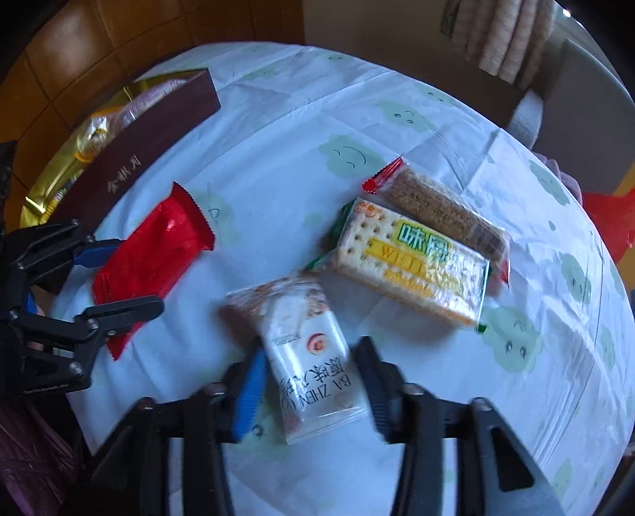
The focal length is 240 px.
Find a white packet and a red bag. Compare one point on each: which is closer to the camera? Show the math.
White packet: at (314, 371), depth: about 10.8 cm
Red bag: at (149, 264), depth: about 12.8 cm
Depths: 10.8 < 12.8
Closer: white packet
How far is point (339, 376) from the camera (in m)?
0.107
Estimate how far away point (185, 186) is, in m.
0.168
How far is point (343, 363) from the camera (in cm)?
11.0
